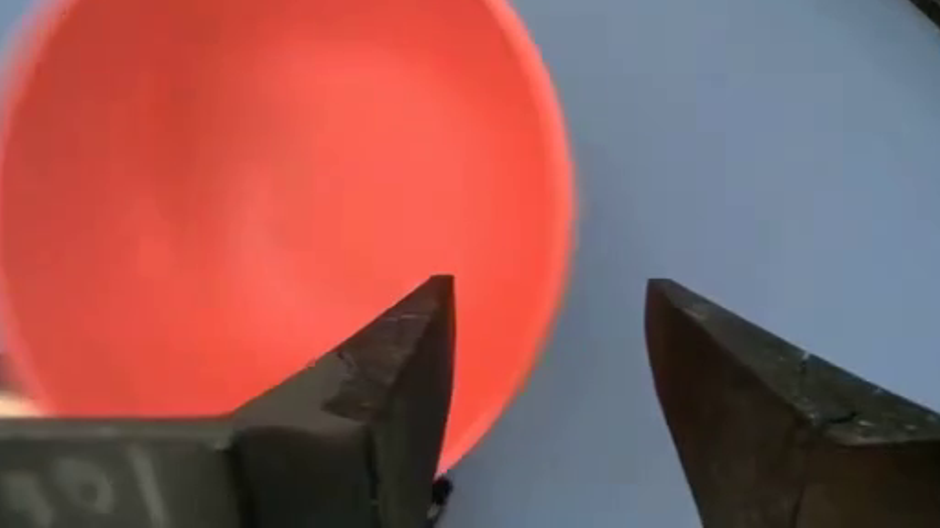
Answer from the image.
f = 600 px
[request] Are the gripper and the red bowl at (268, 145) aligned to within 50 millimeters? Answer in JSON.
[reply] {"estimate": false}
